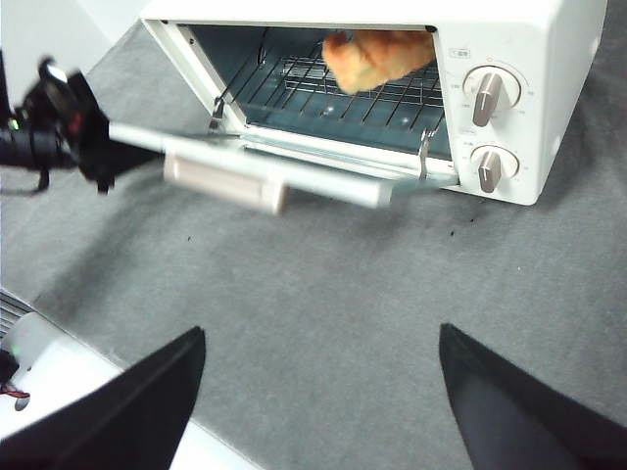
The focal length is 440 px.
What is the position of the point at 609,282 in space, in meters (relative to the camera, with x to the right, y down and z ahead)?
(0.227, 0.038, 0.349)

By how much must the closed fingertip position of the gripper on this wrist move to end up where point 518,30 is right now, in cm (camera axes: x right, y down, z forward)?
(11.0, -14.4, 12.7)

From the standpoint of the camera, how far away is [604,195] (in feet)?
1.269

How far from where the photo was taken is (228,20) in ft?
1.167

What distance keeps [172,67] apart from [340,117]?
0.396 meters

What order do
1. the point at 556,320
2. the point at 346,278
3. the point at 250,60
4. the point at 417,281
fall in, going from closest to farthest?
the point at 556,320 < the point at 417,281 < the point at 346,278 < the point at 250,60

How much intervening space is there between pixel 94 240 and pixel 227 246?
0.682 ft

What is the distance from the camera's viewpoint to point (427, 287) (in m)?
0.397

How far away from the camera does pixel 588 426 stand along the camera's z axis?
7.3cm

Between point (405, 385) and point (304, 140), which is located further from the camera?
point (304, 140)

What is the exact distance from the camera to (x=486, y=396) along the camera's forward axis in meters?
0.093

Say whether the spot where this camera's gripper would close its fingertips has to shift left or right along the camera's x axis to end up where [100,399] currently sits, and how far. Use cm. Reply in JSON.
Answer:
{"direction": "left", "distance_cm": 4.2}

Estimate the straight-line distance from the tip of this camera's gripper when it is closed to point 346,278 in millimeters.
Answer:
307

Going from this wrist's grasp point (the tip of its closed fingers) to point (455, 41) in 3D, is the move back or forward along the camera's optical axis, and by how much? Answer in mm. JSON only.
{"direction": "forward", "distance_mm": 152}

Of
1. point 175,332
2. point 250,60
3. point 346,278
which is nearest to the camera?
point 346,278

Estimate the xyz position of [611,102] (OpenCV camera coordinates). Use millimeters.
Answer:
(284, -129, 433)

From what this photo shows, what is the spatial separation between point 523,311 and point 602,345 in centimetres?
5.7

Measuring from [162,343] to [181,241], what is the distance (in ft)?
0.411

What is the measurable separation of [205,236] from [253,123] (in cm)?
14.5

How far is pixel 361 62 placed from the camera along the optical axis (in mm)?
359

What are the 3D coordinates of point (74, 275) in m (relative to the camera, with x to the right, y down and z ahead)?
(-0.309, 0.053, 0.558)

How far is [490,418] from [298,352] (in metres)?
0.326

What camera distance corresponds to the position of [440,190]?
445mm

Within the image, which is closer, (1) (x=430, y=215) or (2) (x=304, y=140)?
(1) (x=430, y=215)

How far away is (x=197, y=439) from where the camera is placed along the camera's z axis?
15.42 inches

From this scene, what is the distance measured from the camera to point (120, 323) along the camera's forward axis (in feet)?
1.614

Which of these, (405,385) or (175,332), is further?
(175,332)
